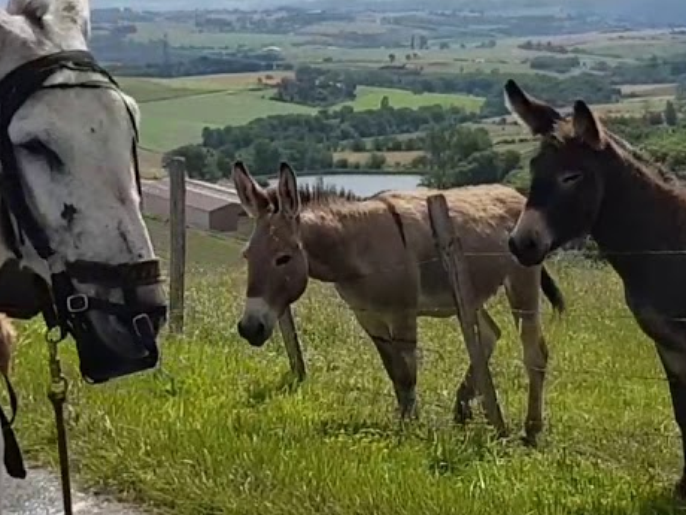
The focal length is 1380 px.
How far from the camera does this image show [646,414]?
32.3ft

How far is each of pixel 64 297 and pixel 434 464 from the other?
12.5ft

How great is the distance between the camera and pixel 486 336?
34.2 ft

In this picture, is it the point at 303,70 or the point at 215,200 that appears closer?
the point at 215,200

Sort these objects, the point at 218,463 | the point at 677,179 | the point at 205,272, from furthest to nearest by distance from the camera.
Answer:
the point at 205,272
the point at 677,179
the point at 218,463

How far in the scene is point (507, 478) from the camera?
6.50 metres

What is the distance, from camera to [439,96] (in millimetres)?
66281

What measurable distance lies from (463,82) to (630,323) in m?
56.6

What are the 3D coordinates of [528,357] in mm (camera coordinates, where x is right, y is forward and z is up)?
(1339, 9982, -724)

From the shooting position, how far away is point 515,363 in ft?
39.4

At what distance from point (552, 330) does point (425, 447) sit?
272 inches

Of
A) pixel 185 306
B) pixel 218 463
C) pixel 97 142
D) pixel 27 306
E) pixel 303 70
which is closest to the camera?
pixel 97 142

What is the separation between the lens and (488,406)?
29.4ft

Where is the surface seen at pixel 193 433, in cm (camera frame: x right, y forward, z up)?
(-78, 709, -91)

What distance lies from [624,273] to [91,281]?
493 cm

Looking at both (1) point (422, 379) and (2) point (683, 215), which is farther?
(1) point (422, 379)

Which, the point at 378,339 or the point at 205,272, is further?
the point at 205,272

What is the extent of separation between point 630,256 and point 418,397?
2945 mm

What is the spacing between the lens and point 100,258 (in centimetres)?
309

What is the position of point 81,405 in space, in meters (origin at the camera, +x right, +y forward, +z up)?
(-1.52, 7.99, -0.86)

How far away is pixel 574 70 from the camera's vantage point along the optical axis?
7195 centimetres

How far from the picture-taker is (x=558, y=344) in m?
13.2

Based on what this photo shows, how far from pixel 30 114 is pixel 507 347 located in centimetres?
978
